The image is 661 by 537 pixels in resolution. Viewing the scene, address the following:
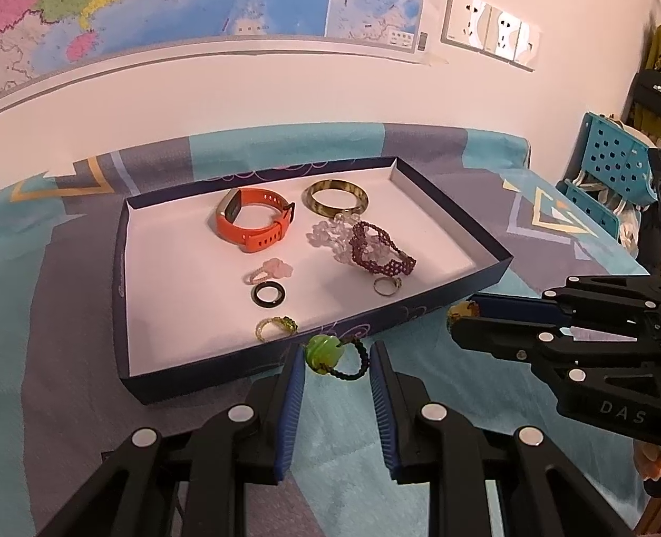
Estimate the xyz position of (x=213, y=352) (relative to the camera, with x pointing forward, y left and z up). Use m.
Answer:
(0.186, 0.072, -0.052)

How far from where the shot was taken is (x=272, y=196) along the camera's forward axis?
0.960 feet

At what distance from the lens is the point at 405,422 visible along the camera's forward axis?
7.6cm

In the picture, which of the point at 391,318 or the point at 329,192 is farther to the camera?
the point at 329,192

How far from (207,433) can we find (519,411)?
198 millimetres

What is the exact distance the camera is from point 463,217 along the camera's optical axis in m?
0.291

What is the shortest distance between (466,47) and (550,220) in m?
0.289

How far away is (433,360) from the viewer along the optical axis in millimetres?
203

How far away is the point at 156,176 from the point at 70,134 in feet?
0.408

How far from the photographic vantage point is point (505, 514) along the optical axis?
54 mm

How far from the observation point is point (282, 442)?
0.073 meters

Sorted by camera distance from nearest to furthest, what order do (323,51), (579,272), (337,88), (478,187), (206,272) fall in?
(206,272), (579,272), (323,51), (337,88), (478,187)

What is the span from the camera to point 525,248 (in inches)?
12.29

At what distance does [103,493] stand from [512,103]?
2.284ft

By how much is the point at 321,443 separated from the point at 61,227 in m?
0.319

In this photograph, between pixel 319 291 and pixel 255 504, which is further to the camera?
pixel 319 291

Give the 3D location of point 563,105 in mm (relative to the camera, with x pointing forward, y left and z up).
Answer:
(542, -547, 386)

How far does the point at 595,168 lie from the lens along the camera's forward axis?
63.6cm

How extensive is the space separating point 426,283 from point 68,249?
325 millimetres

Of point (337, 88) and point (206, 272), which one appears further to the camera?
point (337, 88)

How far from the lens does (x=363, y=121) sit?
0.410 metres

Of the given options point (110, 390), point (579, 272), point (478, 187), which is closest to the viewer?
point (110, 390)

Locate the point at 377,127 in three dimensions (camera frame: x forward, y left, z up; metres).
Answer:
(0.410, -0.064, 0.193)
